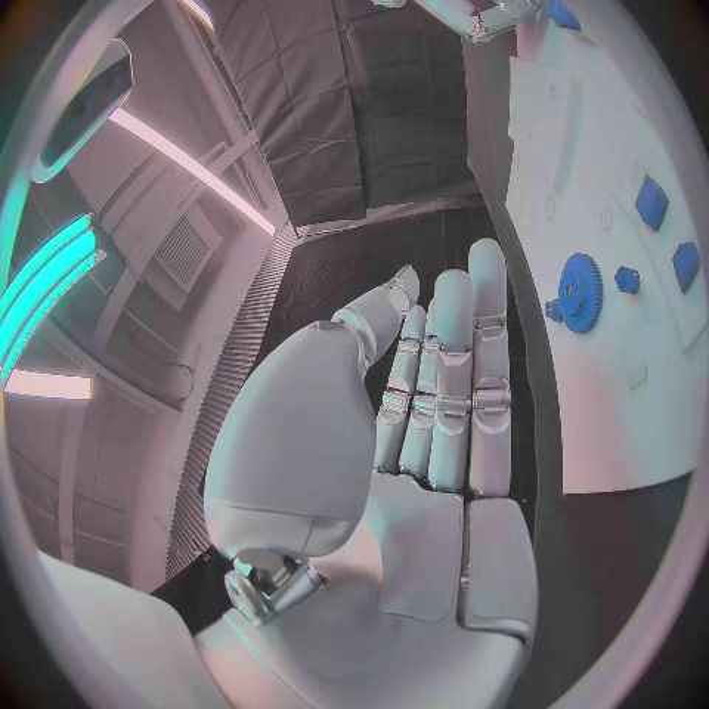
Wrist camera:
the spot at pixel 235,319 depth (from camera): 50.7 inches
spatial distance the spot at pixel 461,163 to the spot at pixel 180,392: 88.1 inches
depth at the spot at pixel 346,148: 35.0 inches
